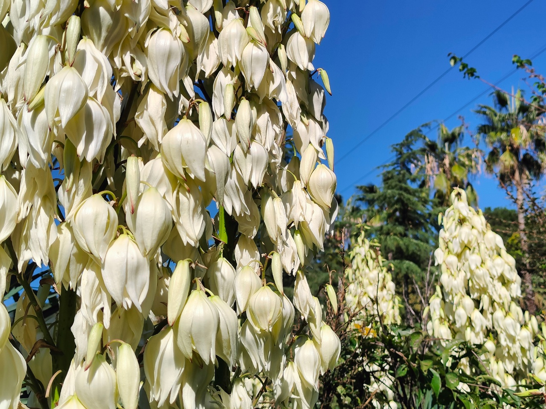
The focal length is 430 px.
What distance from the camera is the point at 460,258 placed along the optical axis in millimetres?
2156

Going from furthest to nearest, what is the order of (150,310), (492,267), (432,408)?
(492,267) → (432,408) → (150,310)

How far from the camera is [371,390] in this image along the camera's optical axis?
5.67ft

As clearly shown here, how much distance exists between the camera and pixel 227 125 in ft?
2.06

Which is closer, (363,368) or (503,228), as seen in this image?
(363,368)

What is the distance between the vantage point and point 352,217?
10.7 m

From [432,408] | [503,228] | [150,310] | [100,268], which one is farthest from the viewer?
[503,228]

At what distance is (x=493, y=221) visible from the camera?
1380 cm

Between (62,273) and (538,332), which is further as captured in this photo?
(538,332)

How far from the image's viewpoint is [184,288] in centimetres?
46

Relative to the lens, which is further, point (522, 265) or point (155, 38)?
point (522, 265)

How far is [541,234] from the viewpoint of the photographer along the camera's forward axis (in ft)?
12.1

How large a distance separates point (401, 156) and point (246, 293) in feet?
38.1

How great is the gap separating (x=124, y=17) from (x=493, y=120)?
11810mm

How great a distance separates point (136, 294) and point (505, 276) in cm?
203

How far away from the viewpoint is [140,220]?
43 centimetres

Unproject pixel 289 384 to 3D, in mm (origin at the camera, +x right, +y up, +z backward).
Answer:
(26, -279, -667)

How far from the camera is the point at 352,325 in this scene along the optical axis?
271 centimetres

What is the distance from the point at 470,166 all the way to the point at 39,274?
37.1 ft

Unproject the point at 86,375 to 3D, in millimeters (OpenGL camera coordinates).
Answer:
(-177, -163, -408)

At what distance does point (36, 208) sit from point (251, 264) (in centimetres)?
30

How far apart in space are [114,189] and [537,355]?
2.07 meters

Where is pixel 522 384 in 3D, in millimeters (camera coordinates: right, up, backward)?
(897, -649, -1545)
